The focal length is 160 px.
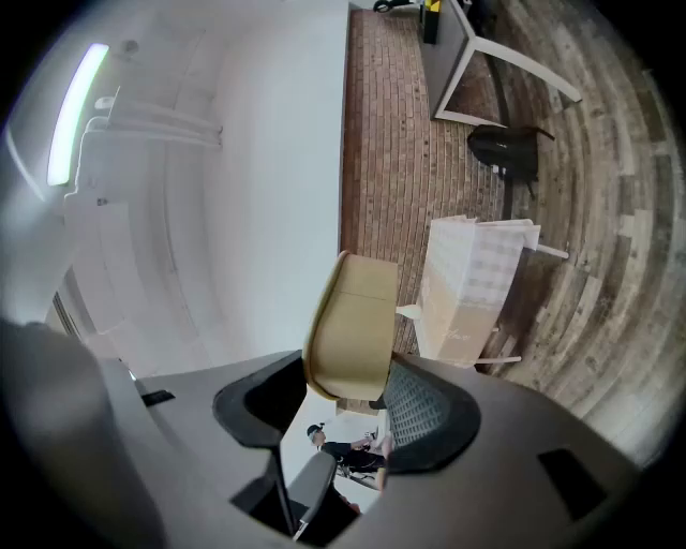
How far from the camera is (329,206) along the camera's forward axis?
120.3 cm

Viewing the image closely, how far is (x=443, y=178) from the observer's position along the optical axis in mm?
1041

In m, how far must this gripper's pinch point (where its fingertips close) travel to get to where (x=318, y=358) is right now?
0.014

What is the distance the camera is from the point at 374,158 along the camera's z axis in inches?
44.39

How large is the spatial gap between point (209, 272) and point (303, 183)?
1.716 metres

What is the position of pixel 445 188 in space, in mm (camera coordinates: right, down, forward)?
(791, -668, 1060)

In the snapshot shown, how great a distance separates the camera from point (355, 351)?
3.72 inches

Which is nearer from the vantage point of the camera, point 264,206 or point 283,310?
point 264,206

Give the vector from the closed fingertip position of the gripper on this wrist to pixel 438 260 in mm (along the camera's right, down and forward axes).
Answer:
(550, -131, 744)

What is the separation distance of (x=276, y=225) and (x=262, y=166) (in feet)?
1.865

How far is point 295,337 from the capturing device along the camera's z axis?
68.84 inches

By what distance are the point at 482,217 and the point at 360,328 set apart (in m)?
1.546

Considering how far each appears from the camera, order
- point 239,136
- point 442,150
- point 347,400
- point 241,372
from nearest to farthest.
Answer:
point 241,372, point 442,150, point 239,136, point 347,400

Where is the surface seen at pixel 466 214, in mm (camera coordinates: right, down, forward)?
(984, -471, 1078)

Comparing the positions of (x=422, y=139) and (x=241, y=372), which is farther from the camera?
(x=422, y=139)

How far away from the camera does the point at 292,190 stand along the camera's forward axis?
1.230 meters

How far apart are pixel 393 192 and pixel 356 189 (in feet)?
1.001

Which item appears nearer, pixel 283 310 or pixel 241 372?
pixel 241 372

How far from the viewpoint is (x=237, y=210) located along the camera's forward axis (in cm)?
141.3

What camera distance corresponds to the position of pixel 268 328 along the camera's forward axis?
181.6 cm

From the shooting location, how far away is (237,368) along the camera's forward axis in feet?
0.226

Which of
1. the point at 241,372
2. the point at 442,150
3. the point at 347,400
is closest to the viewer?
the point at 241,372

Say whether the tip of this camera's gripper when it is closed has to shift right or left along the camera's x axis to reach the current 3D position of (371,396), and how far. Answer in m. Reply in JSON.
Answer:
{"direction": "right", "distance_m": 0.026}

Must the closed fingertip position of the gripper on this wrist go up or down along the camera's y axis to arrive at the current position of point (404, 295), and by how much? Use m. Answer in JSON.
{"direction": "down", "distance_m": 0.146}

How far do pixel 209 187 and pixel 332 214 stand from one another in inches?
61.48

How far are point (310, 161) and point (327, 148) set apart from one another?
16.8cm

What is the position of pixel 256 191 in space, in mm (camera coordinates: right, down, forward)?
(-808, -763, 1303)
